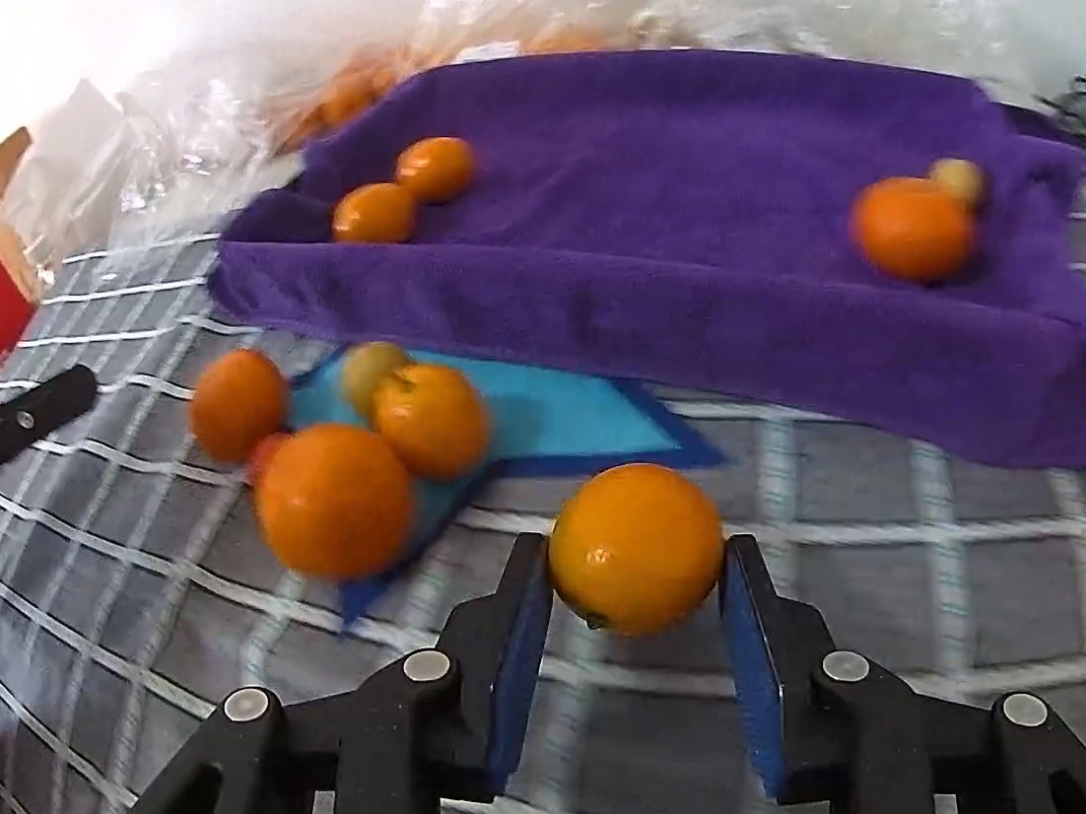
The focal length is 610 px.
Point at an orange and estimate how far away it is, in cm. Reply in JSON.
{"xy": [637, 550], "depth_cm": 10.3}
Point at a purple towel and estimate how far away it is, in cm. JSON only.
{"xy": [674, 170], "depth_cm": 26.0}
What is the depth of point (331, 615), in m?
0.138
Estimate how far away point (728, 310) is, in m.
0.159
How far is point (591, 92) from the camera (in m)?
0.313
